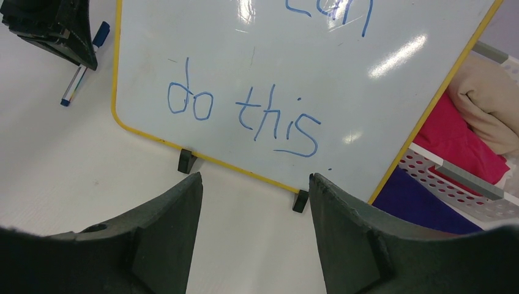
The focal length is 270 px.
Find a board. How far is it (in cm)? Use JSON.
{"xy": [291, 87], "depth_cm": 28.4}
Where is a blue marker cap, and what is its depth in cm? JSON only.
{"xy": [103, 30], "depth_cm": 39.1}
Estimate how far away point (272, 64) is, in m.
0.278
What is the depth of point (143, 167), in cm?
34.5
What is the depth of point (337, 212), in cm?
9.6
